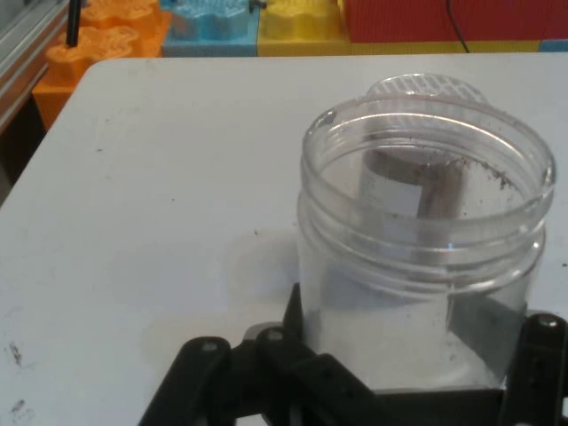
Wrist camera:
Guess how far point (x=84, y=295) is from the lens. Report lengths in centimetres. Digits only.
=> 33.5
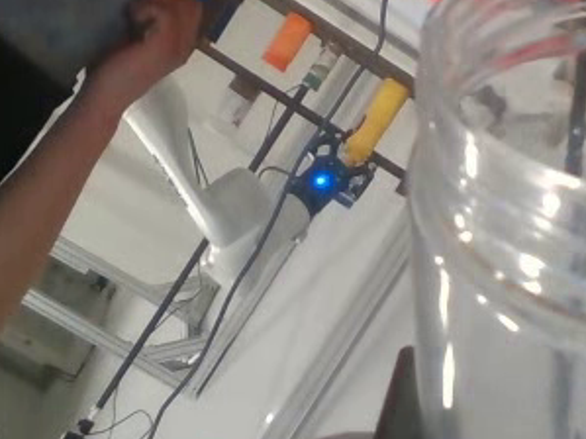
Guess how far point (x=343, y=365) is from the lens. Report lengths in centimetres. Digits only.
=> 265.0
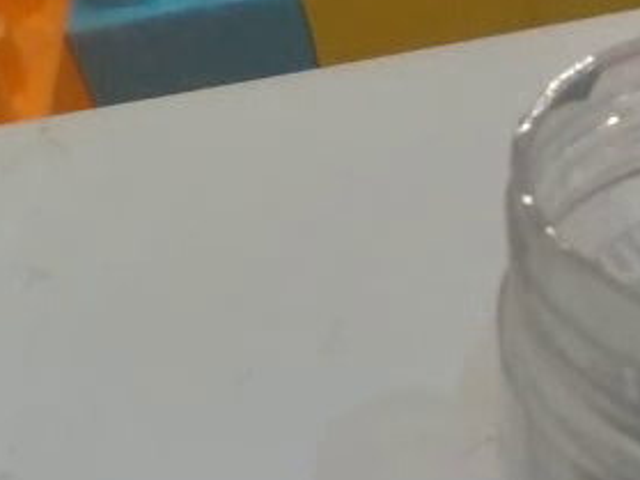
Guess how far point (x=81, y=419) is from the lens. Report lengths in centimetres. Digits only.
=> 48.8
